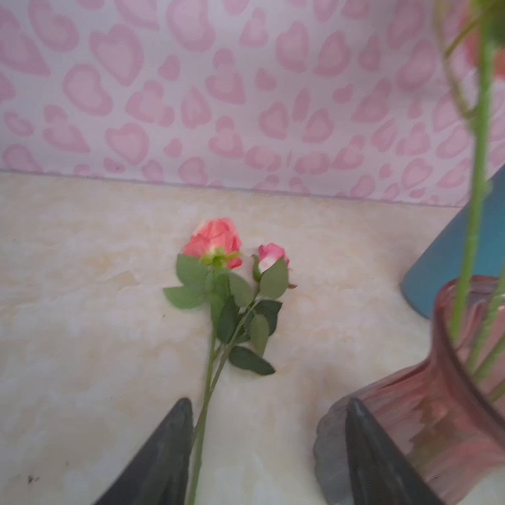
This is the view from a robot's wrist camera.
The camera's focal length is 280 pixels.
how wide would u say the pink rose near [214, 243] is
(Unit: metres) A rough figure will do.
0.07 metres
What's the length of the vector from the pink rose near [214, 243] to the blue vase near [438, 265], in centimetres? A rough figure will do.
31 centimetres
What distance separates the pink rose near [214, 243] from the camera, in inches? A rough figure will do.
16 inches
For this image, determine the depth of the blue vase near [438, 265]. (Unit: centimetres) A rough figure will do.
39 centimetres
